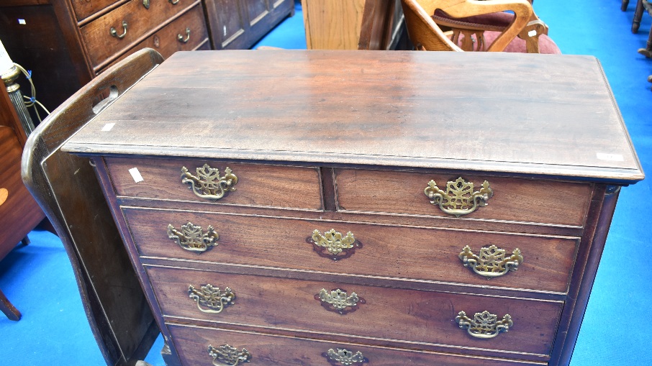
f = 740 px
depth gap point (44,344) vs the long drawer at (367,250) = 0.6 m
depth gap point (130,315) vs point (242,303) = 0.3 m
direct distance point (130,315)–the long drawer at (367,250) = 0.8 m
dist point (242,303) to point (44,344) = 0.8 m
